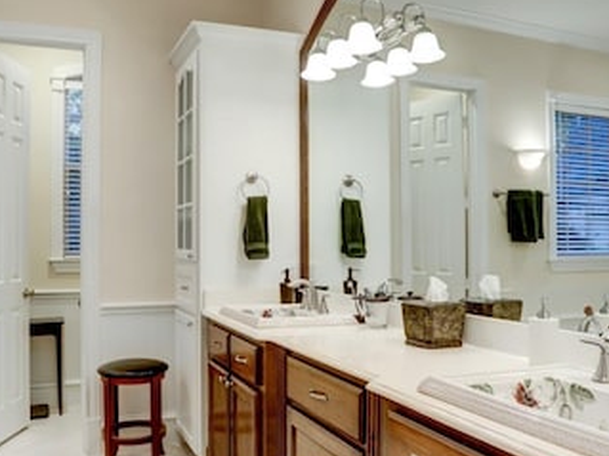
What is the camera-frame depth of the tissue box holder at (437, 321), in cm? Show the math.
Edges: (402, 320), (465, 320)
True size parallel to the image plane ≈ 21.2 cm
Apparent size = 465 - 402 = 63 px
Focal length ≈ 620 px
Distance from the camera = focal length × true size / apparent size = 620 × 21.2 / 63 = 208.6 cm
